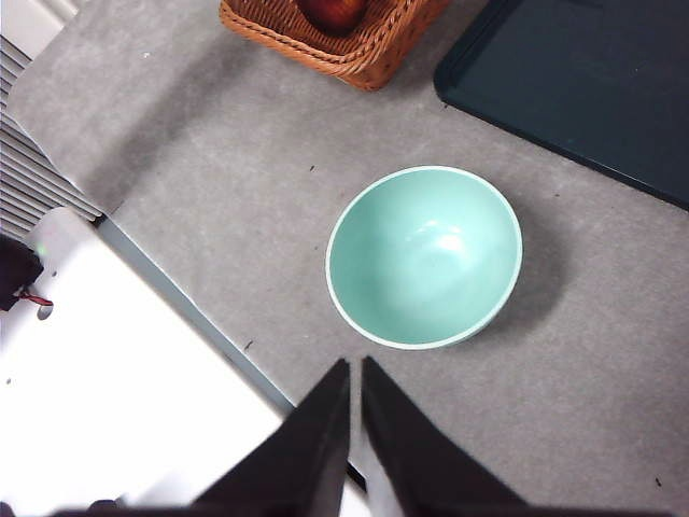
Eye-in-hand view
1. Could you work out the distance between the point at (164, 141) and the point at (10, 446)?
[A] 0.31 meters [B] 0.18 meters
A
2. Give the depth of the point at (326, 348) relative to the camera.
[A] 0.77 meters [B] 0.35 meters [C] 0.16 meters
B
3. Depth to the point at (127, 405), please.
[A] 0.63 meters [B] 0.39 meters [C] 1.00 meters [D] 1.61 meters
B
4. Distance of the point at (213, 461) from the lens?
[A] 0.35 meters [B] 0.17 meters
A
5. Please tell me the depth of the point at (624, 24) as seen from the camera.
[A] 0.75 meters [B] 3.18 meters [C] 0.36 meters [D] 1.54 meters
C
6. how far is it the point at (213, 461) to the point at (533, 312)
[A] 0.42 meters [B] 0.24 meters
B
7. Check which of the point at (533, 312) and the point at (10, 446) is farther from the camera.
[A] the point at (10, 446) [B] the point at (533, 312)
A
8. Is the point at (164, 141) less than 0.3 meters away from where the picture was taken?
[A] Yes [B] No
B
